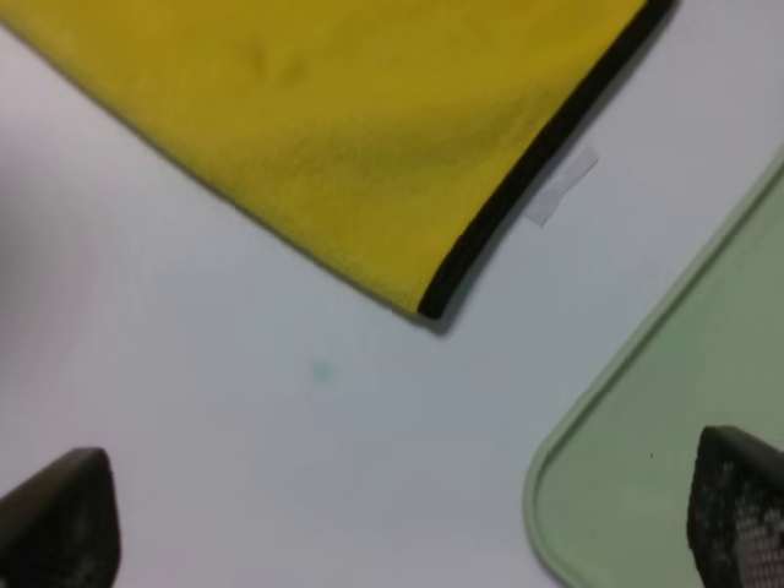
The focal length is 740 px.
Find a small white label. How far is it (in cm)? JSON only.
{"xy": [560, 186], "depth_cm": 31.5}
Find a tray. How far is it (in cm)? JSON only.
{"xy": [660, 479], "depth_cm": 31.3}
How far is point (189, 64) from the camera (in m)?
0.280
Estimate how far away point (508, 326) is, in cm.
30.9
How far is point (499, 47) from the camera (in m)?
0.300
